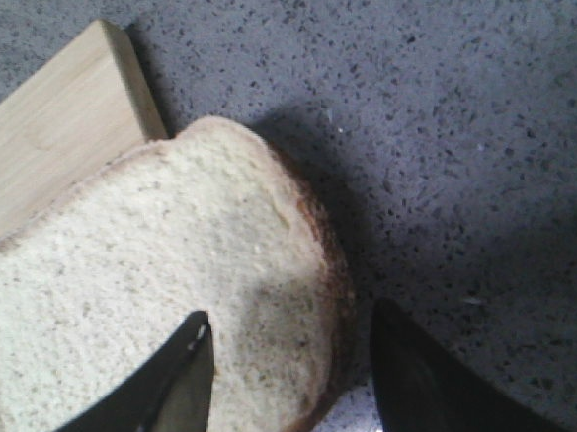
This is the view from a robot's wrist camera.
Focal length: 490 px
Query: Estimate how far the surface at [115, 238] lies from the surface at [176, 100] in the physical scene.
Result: My estimate is 71 mm.
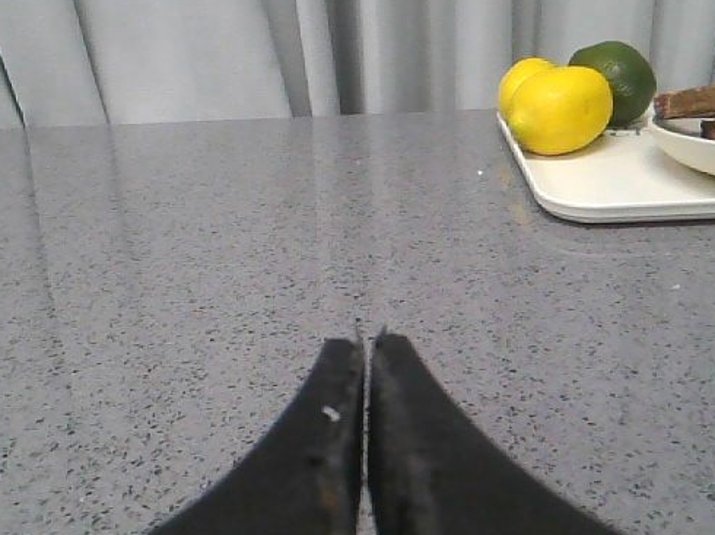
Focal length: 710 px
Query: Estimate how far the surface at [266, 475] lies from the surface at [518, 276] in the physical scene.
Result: My estimate is 296 mm.
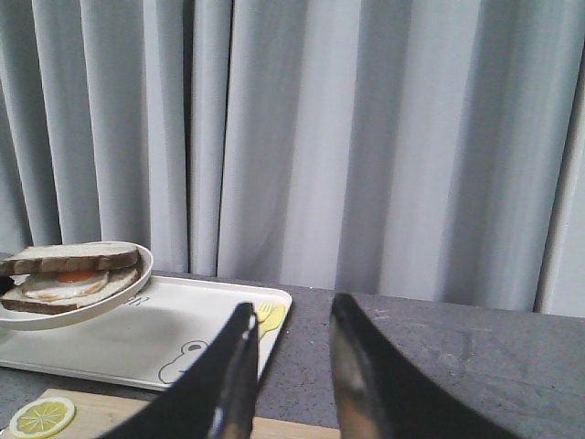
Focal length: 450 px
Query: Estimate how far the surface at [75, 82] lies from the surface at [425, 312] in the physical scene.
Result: My estimate is 712 mm.
